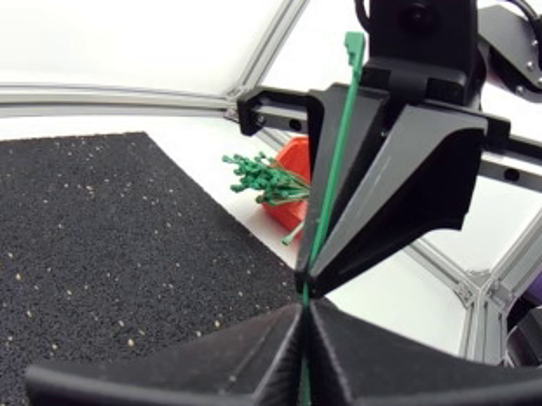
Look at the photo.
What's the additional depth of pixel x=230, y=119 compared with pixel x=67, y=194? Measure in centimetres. Pixel x=230, y=119 is 52.6 centimeters farther back.
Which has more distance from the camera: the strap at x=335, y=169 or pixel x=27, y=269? I think pixel x=27, y=269.
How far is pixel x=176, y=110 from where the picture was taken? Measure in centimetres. Pixel x=176, y=110 sits about 77.3 centimeters away.
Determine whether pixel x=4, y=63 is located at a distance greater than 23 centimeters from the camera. Yes
